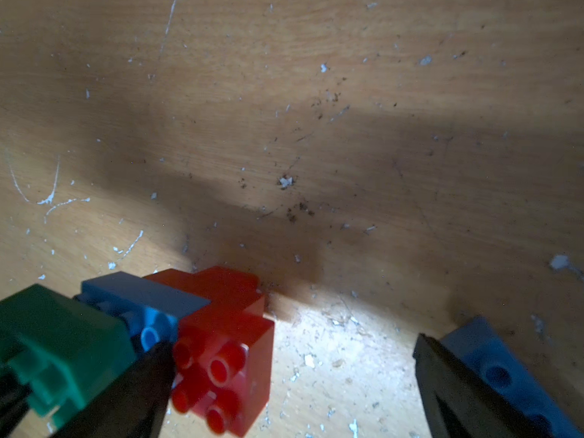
Which of the long green brick @ <53, 340> or the blue building block @ <149, 304> could be slid right, as the camera sees it, without getting any closer to the other?
A: the long green brick
B: the blue building block
Answer: B
To touch the blue building block @ <149, 304> and then the long green brick @ <53, 340>, should the gripper travel to the left or right?
A: right
B: left
Answer: B
